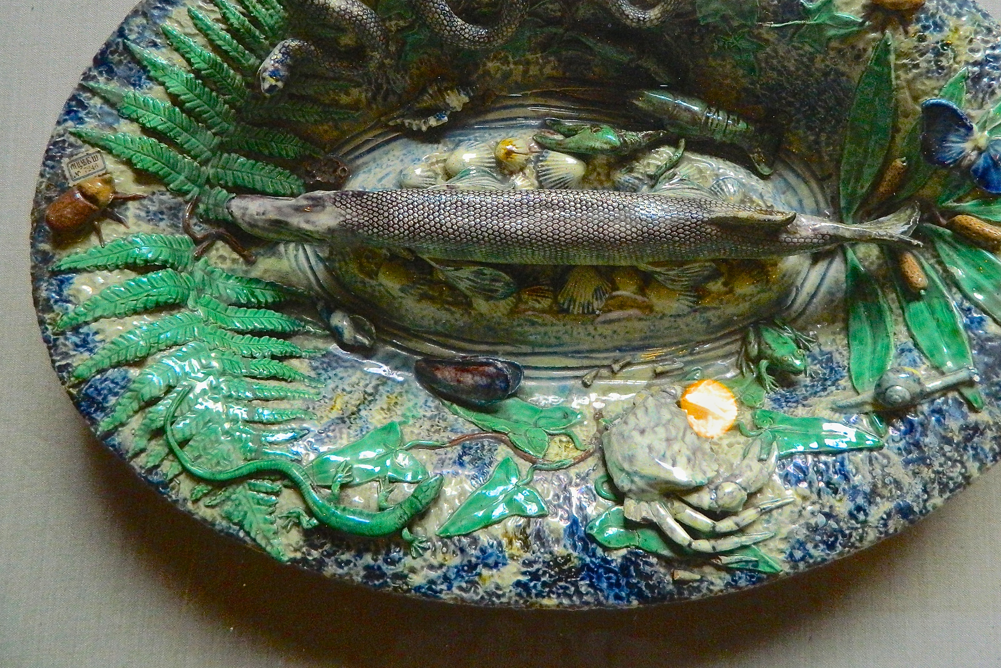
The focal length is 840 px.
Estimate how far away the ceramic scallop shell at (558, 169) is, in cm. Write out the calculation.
Endpoints: (536, 168), (586, 168)
Real size ≈ 2.9 cm
Size in the image = 586 - 536 = 50 px
Depth = focal length × real size / size in the image = 840 × 2.9 / 50 = 48.7 cm
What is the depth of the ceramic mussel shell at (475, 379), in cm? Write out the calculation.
Endpoints: (416, 376), (523, 376)
Real size ≈ 5.8 cm
Size in the image = 523 - 416 = 107 px
Depth = focal length × real size / size in the image = 840 × 5.8 / 107 = 45.5 cm
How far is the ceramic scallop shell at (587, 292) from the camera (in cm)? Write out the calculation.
Endpoints: (560, 290), (611, 290)
Real size ≈ 3.1 cm
Size in the image = 611 - 560 = 51 px
Depth = focal length × real size / size in the image = 840 × 3.1 / 51 = 51.1 cm
